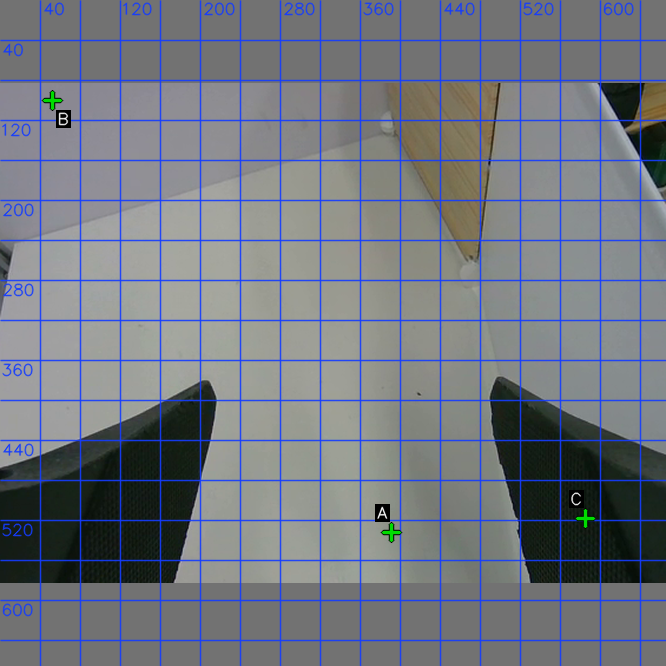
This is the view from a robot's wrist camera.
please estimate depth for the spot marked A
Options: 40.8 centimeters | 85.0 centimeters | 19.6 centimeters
40.8 centimeters
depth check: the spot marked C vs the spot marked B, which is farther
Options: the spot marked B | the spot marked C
the spot marked B
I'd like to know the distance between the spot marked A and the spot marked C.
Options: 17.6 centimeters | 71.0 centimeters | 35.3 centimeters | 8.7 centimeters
35.3 centimeters
